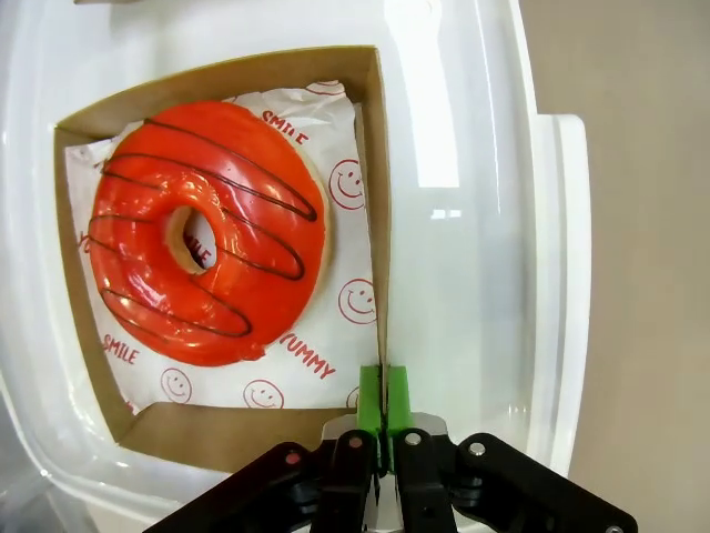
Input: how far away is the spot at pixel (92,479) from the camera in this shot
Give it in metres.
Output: 0.185
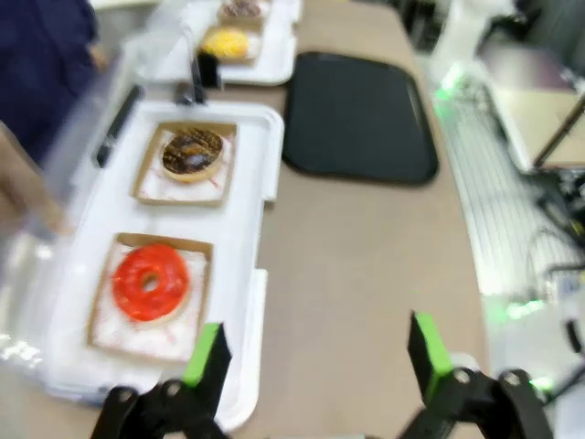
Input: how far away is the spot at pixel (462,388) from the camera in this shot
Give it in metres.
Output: 0.082
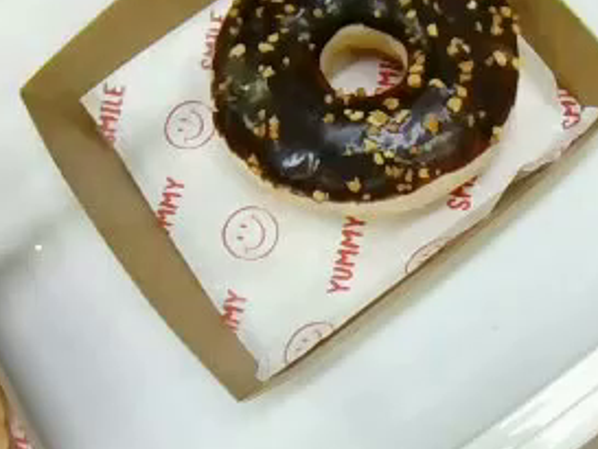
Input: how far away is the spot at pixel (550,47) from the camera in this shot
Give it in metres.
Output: 0.233
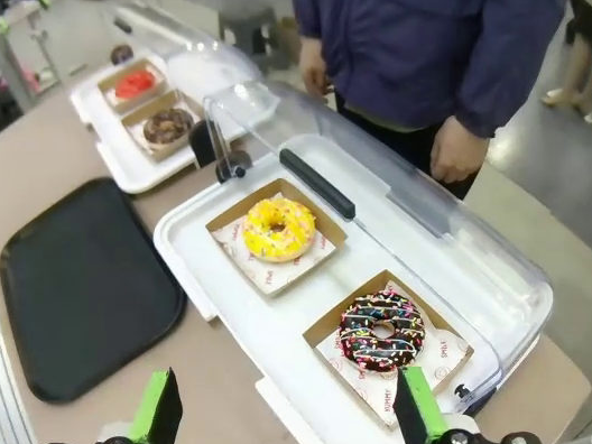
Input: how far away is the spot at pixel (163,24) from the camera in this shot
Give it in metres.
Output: 0.657
